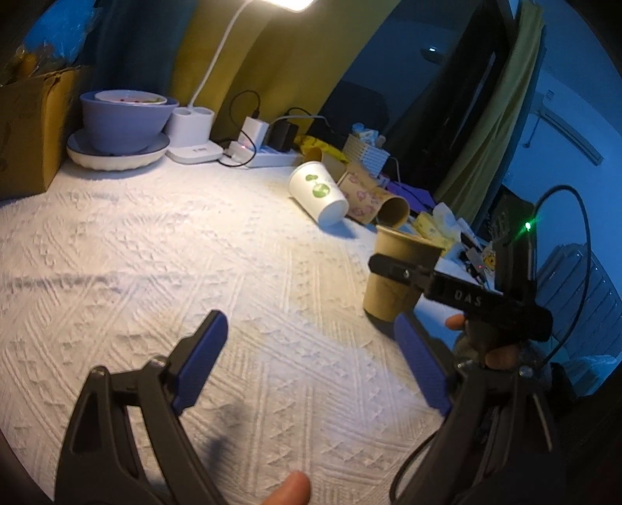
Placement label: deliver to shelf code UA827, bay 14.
Can you tell how far the plate near [116, 160] is from the camera, in metres? Just the number. 0.204
From where this photo was taken, how far away is point [203, 218], in metres? Just the number. 0.237
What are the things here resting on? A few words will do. A table with a white patterned cloth
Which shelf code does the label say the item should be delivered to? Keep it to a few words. Shelf code UA827
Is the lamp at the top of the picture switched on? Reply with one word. Yes
Tell me the distance from the camera to point [135, 156]. [metres] Just the number. 0.223
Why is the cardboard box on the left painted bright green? It isn't green; it's brown.
